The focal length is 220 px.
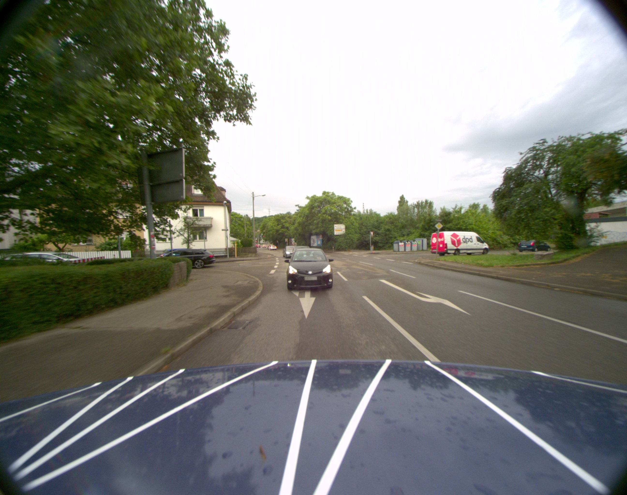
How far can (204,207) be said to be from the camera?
26965 mm

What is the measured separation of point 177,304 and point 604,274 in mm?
15481

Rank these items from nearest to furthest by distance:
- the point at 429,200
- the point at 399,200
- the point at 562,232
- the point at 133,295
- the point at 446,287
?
the point at 133,295, the point at 446,287, the point at 562,232, the point at 429,200, the point at 399,200

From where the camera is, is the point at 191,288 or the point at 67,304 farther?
the point at 191,288

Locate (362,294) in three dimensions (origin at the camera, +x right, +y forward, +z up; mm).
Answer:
(1613, 7466, -1521)

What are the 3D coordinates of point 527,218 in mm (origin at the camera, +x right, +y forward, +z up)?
(12607, 13047, 1855)

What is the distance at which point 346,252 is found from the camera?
35744 millimetres

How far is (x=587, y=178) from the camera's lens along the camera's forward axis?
6502 mm

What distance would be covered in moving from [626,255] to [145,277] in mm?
19885

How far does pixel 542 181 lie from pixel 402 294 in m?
14.7

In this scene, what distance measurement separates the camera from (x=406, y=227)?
4246 centimetres

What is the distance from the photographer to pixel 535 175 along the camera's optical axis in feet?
49.5

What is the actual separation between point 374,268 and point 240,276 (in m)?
8.54

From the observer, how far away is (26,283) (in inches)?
135

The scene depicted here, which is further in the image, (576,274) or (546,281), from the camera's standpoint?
(576,274)

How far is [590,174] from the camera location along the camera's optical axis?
22.0 feet

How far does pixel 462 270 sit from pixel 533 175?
8.33m

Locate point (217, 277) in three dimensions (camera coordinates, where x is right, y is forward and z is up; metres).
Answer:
(-5.10, 11.52, -1.42)

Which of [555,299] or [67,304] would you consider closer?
[67,304]

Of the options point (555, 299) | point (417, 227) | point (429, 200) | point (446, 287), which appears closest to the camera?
point (555, 299)

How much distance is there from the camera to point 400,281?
9880 millimetres

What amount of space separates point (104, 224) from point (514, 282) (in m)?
17.5

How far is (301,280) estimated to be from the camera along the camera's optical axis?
7386 millimetres
